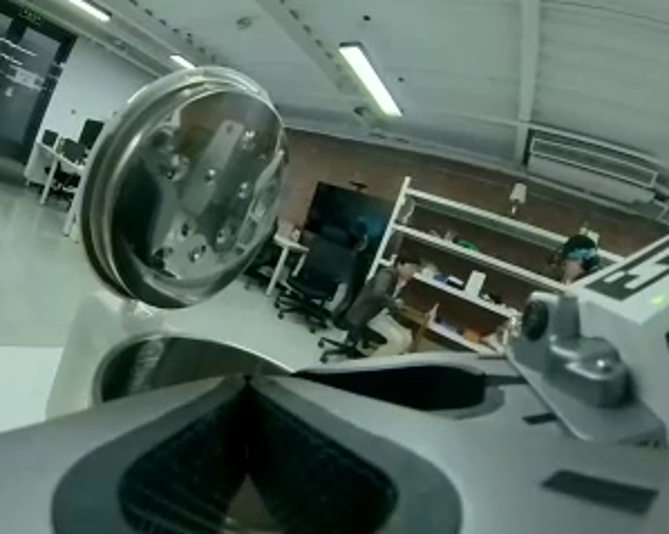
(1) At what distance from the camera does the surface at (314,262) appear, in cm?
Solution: About 411.6 centimeters
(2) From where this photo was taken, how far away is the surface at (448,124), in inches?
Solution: About 157.8 inches
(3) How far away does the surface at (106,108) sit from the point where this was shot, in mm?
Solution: About 3931 millimeters
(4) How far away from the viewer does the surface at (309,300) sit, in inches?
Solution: About 162.7 inches
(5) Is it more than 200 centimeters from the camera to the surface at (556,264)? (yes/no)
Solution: Yes
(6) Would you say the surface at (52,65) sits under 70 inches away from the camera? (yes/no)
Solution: No
